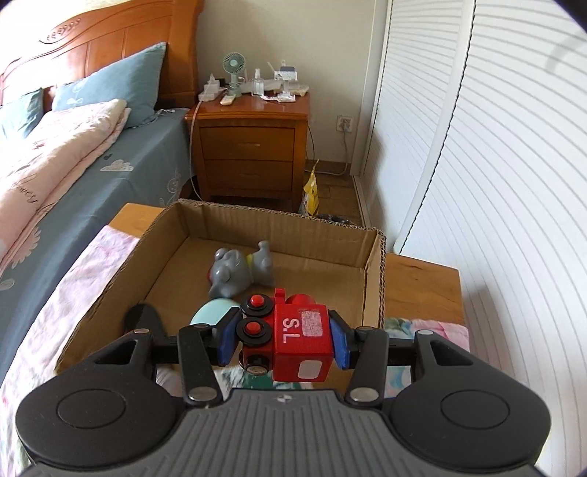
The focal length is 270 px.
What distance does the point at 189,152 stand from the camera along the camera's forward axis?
1.038 meters

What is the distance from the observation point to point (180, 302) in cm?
28.6

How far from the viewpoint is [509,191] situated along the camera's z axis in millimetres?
303

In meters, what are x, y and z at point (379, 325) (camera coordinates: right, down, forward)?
(0.075, 0.058, 0.201)

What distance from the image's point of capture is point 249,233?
326mm

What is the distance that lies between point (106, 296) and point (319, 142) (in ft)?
4.447

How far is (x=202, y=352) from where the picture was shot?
7.9 centimetres

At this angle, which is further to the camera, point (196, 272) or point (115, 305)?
point (196, 272)

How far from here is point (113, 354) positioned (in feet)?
0.226

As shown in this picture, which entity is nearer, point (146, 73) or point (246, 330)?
point (246, 330)

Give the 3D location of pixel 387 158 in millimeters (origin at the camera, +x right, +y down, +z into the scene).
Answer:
(418, -379, 1003)

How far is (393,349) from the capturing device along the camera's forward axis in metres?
0.089

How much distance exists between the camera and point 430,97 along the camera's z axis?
22.56 inches

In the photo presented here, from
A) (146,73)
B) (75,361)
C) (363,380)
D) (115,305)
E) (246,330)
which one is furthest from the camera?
(146,73)

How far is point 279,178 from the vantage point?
1119 mm

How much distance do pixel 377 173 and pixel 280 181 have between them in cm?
44.1

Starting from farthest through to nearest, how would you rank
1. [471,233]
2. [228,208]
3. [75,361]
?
1. [471,233]
2. [228,208]
3. [75,361]

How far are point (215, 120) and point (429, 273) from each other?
0.909 m

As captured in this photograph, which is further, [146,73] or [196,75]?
[196,75]

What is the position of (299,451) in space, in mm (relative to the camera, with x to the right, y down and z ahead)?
(3, 35, 39)

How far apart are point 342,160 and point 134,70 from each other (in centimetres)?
115.1

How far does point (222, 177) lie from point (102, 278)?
887mm

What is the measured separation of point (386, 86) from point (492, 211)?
2.978 ft
